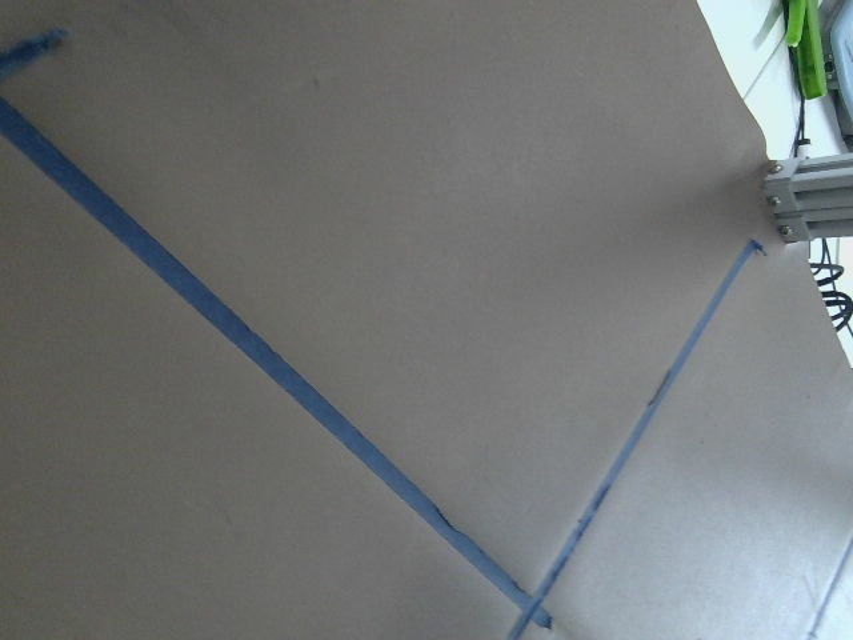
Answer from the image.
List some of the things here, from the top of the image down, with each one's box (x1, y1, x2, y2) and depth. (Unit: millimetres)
- green plastic object: [786, 0, 828, 99], 704 mm
- blue tape strip: [0, 29, 67, 81], 224 mm
- blue tape strip: [0, 99, 532, 609], 228 mm

